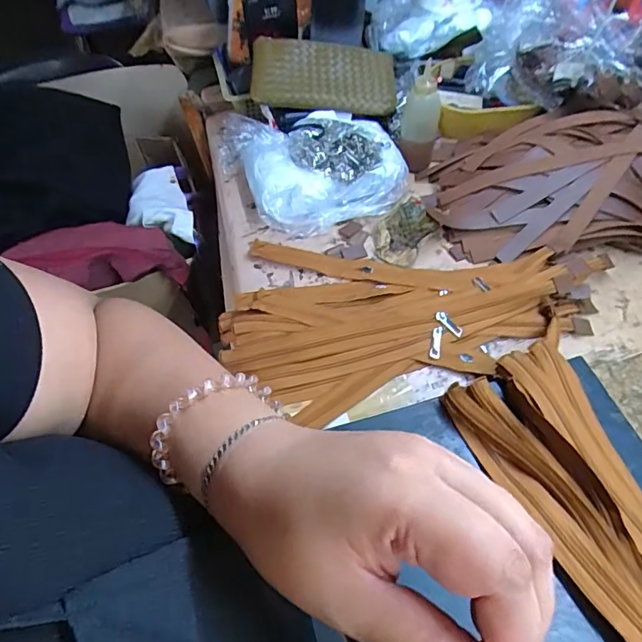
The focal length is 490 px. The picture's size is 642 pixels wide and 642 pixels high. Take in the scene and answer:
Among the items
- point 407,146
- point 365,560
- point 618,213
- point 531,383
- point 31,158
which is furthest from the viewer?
point 31,158

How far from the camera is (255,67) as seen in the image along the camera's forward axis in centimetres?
69.4

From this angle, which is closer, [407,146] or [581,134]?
[581,134]

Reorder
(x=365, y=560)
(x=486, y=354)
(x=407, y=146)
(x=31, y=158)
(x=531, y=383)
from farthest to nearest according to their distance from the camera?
(x=31, y=158), (x=407, y=146), (x=486, y=354), (x=531, y=383), (x=365, y=560)

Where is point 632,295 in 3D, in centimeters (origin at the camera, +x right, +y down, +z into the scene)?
(36.1, -3.0, 56.5)

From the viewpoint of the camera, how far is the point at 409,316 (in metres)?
0.54

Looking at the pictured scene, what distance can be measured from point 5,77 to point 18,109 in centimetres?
9.2

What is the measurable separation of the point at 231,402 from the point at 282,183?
0.42 metres

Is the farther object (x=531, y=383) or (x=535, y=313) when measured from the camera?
(x=535, y=313)

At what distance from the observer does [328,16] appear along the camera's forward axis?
0.74 meters

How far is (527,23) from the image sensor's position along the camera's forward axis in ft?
2.10

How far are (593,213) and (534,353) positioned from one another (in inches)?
8.58

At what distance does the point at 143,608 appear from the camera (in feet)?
0.61

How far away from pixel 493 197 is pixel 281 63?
0.34 m

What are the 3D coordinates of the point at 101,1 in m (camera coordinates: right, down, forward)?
(-0.554, -0.807, 1.206)

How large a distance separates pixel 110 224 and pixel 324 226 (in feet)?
1.17

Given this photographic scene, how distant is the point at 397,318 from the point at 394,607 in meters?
0.39

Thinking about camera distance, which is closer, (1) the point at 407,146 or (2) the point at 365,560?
(2) the point at 365,560

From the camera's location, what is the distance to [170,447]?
9.29 inches

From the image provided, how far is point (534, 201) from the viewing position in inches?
23.43

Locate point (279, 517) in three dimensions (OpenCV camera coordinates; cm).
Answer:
(-1.6, 7.3, 18.3)

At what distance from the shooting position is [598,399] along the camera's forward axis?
1.544ft

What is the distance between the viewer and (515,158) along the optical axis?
61.3cm
